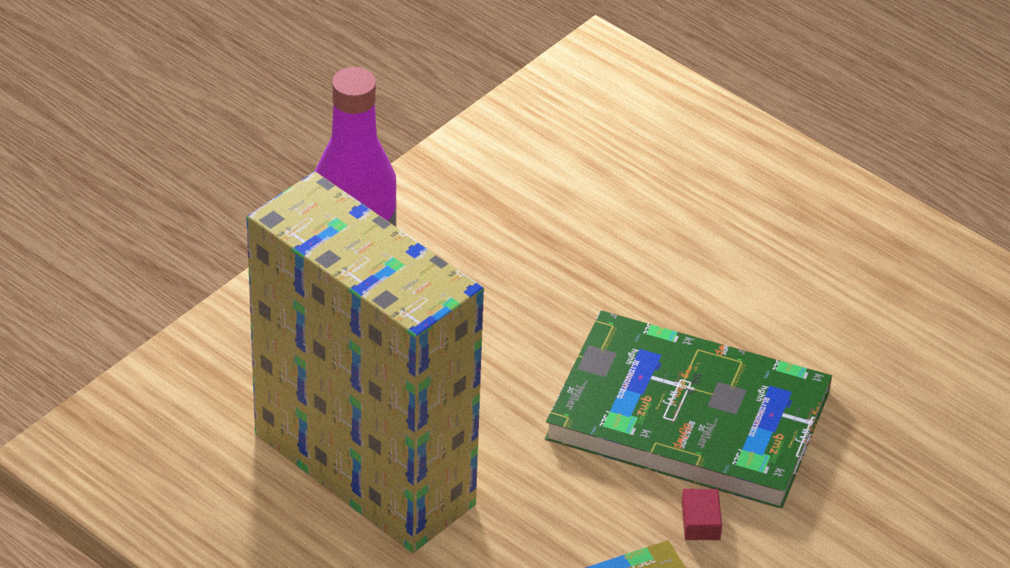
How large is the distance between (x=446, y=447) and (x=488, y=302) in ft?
0.800

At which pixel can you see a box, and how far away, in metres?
[365, 360], 2.016 metres

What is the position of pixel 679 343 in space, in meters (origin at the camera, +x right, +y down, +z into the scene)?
(0.128, 0.044, 2.233)

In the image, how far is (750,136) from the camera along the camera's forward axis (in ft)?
7.962

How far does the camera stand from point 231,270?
3422 millimetres

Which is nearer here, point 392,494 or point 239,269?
point 392,494

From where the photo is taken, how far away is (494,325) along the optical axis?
226.8 cm

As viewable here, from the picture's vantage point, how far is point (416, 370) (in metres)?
1.978

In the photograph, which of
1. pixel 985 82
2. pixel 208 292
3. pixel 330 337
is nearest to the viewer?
pixel 330 337

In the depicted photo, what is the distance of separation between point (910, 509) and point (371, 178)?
44.7 centimetres

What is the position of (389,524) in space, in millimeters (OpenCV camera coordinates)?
(-80, 167, 2107)

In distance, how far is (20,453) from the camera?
216.2 centimetres

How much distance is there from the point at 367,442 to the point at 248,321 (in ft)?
0.755

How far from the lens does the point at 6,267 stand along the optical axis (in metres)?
3.414

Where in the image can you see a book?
[689, 409]

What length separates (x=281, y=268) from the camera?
203.2cm

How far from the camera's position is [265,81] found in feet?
11.989

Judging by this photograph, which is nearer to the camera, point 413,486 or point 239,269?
point 413,486

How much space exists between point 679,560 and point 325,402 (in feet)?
0.876
